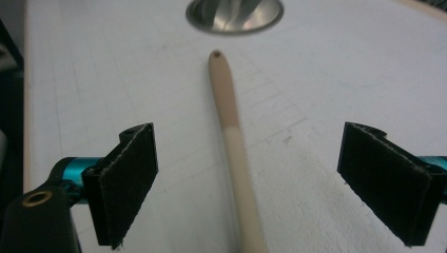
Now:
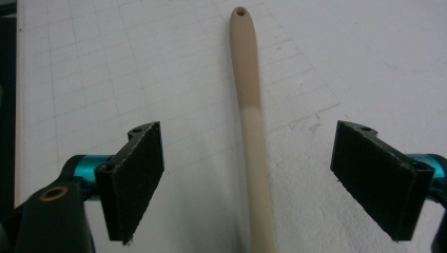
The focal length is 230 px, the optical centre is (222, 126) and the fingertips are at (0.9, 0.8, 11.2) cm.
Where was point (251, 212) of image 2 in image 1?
[238, 214]
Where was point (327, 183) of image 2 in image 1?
[302, 184]
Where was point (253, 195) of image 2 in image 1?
[239, 200]
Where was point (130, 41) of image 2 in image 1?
[125, 86]
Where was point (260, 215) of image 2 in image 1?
[247, 216]
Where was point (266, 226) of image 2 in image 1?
[252, 224]
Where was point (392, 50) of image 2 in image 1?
[344, 72]
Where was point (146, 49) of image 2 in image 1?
[139, 90]
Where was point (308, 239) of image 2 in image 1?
[291, 233]
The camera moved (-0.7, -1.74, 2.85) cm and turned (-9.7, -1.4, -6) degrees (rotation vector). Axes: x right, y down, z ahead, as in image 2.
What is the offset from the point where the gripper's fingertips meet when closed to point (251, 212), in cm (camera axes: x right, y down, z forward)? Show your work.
In image 1: (238, 214)
Lens distortion: small
Without the rotation = (238, 214) rotated by (9.7, 1.4, 6) degrees = (236, 173)
Shift in y = 173 − 212 = -39 px
Pixels from centre = 173 − 126 = 47 px
Depth = (focal length × move down − pixels from centre × move ahead) ÷ shift = (230 × (-1.74) − 47 × 2.85) ÷ (-39) = (-400.2 − 133.95) ÷ (-39) = -534.15 ÷ (-39) = 13.7 cm
Right of the camera = (x − centre x) × depth ÷ focal length = (251 − 222) × 13.7 ÷ 230 = 1.7 cm
Down from the camera = (y − centre y) × depth ÷ focal length = (212 − 126) × 13.7 ÷ 230 = 5.1 cm
Offset = (right, down, depth) − fingertips = (1.7, 5.1, 13.7) − (0.9, 0.8, 11.2) = (0.8, 4.3, 2.5) cm
Between the fingers? no
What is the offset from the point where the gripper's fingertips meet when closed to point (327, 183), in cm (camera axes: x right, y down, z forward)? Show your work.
In image 1: (302, 184)
Lens distortion: small
Without the rotation = (302, 184) rotated by (9.7, 1.4, 6) degrees = (301, 152)
Shift in y = 152 − 183 = -31 px
Pixels from centre = 152 − 126 = 26 px
Depth = (focal length × move down − pixels from centre × move ahead) ÷ shift = (230 × (-1.74) − 26 × 2.85) ÷ (-31) = (-400.2 − 74.1) ÷ (-31) = -474.3 ÷ (-31) = 15.3 cm
Right of the camera = (x − centre x) × depth ÷ focal length = (327 − 222) × 15.3 ÷ 230 = 7.0 cm
Down from the camera = (y − centre y) × depth ÷ focal length = (183 − 126) × 15.3 ÷ 230 = 3.8 cm
Offset = (right, down, depth) − fingertips = (7.0, 3.8, 15.3) − (0.9, 0.8, 11.2) = (6.1, 3.0, 4.1) cm
Between the fingers? no
